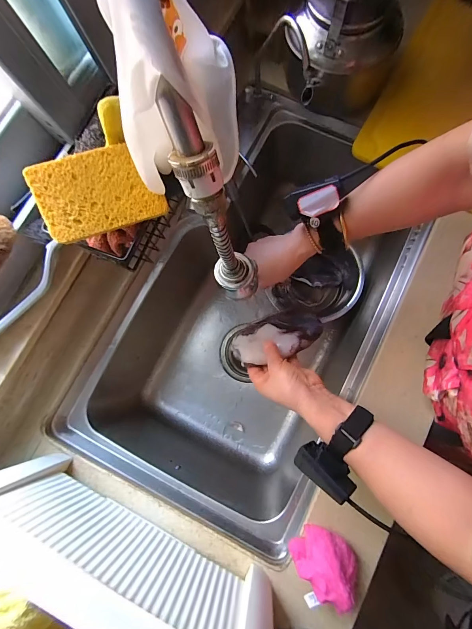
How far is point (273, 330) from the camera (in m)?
0.44
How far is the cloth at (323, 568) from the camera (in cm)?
39.8
